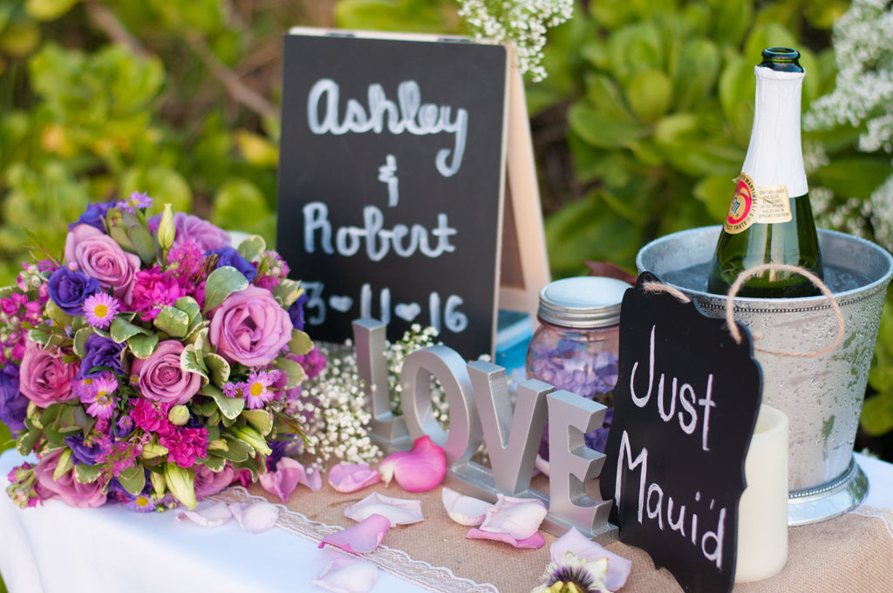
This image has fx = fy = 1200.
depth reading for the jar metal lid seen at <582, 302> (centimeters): 105.5
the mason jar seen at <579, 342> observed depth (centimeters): 106.8
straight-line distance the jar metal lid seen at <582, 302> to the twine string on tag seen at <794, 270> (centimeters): 20.1
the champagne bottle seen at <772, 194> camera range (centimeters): 100.4
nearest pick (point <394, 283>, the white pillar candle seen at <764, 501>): white pillar candle seen at <764, 501>
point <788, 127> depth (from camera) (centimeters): 98.7
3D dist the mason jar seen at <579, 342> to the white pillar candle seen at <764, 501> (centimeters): 22.0
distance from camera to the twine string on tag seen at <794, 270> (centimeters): 92.2
